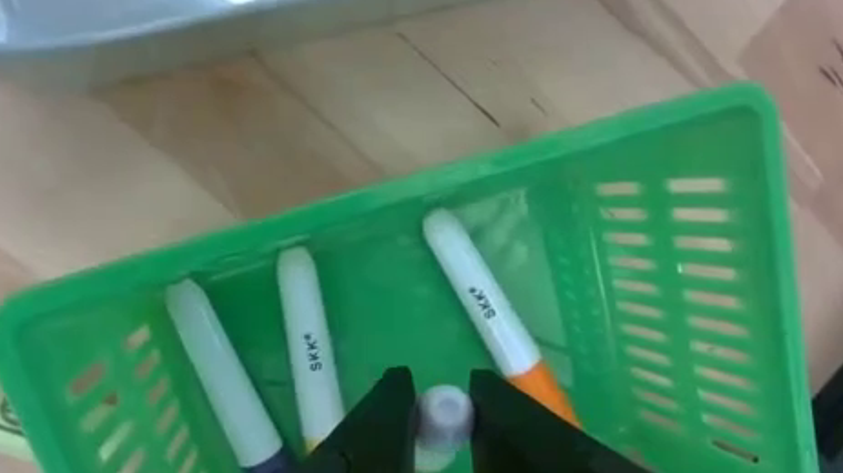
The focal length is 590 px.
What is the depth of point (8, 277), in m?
0.15
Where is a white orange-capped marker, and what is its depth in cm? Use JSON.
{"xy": [492, 328], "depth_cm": 15.8}
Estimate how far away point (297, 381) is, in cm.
14.9
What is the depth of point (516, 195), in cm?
16.6
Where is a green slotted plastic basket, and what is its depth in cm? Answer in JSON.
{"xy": [674, 302], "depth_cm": 15.1}
